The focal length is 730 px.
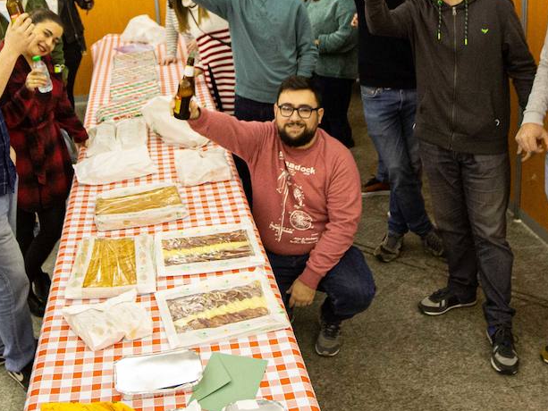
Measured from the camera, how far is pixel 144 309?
211cm

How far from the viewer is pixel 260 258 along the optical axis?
235 cm

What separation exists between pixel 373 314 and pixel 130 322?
1783 mm

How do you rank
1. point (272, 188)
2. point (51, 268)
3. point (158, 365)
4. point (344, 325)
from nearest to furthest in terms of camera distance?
point (158, 365), point (272, 188), point (344, 325), point (51, 268)

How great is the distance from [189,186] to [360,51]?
54.0 inches

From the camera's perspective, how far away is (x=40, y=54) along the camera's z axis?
2.90 metres

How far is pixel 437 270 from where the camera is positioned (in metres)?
3.91

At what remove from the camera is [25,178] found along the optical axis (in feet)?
10.6

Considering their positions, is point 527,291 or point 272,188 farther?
point 527,291

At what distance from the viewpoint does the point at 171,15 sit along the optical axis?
14.6 ft

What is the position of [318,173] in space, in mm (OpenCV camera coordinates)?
(168, -124, 2749)

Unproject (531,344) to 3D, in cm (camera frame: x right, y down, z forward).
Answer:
(112, 60, 326)

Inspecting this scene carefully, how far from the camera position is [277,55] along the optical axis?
3.64 meters

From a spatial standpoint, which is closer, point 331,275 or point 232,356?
point 232,356

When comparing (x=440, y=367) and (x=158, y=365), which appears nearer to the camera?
(x=158, y=365)

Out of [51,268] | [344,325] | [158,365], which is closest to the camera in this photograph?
[158,365]

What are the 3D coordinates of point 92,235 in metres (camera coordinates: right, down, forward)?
(-0.64, 0.10, 2.59)

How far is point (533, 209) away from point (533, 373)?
1324 mm

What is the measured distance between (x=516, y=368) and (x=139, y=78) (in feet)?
9.01

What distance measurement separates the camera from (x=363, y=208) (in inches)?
188

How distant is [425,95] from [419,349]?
1.12 metres

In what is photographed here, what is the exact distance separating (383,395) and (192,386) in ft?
4.60

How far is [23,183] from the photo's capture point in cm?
326
